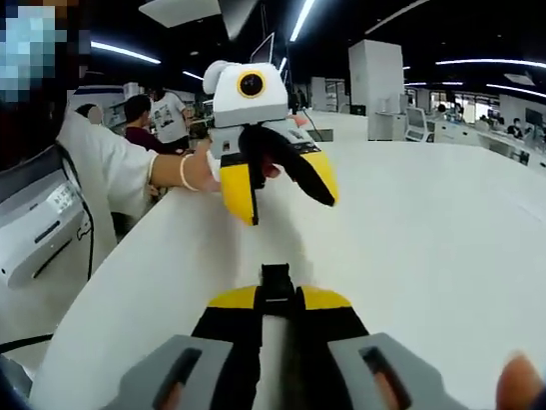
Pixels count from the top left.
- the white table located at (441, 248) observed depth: 14.2cm
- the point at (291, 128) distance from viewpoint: 20.0cm
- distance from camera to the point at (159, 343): 9.6cm
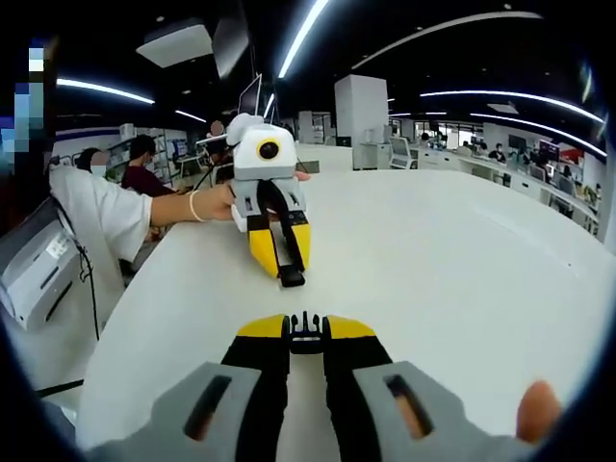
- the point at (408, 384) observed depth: 4.4cm
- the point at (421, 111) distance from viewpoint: 431.8cm
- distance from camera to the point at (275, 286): 18.1cm
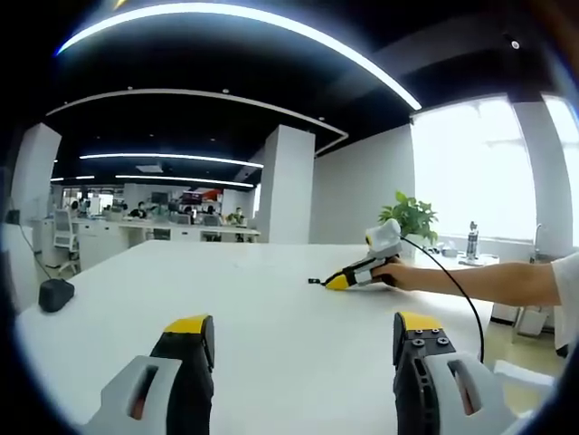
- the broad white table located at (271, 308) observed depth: 29.8cm
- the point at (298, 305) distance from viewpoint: 31.9cm
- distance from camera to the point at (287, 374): 14.5cm
